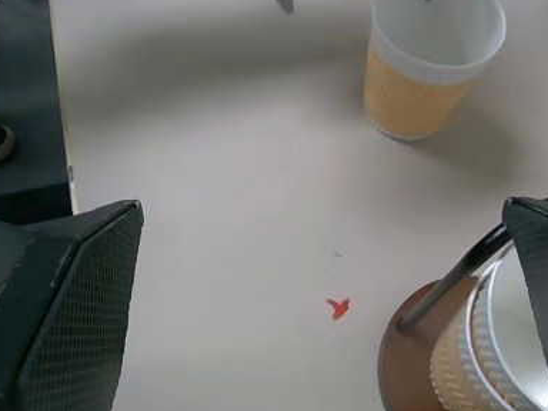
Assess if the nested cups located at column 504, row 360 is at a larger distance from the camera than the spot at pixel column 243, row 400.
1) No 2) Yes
1)
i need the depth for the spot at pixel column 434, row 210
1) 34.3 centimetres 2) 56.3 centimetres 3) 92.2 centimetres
1)
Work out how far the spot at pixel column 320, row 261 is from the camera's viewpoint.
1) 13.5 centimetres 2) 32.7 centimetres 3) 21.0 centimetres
2)
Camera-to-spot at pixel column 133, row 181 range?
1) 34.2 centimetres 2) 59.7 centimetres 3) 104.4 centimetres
1)
